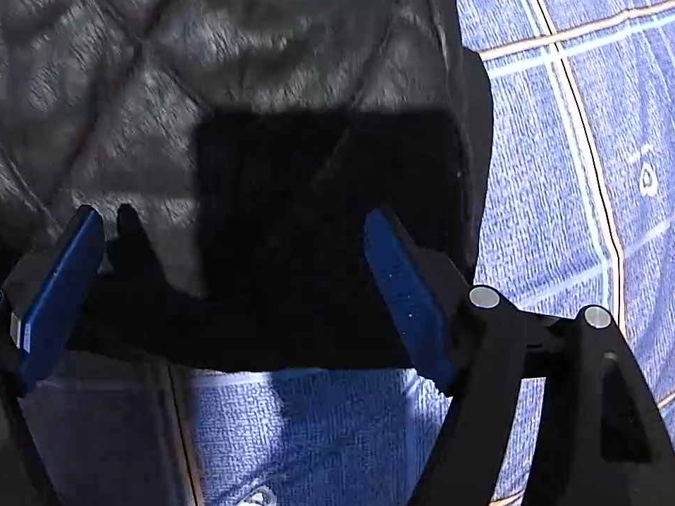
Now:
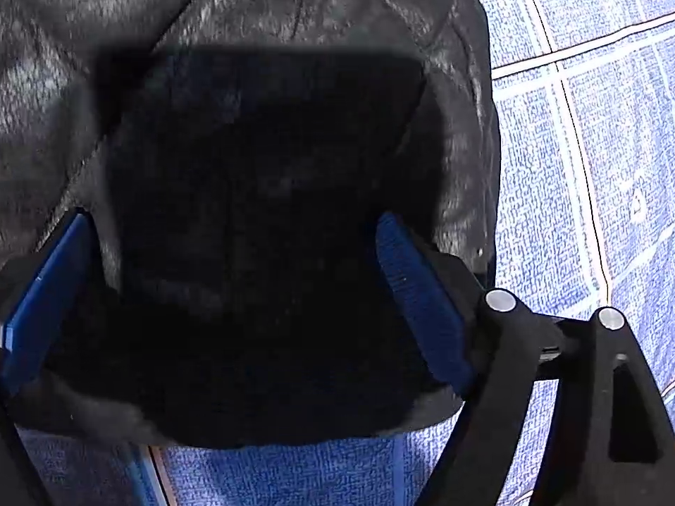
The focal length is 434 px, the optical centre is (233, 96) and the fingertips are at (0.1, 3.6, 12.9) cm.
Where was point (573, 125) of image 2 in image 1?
[576, 100]
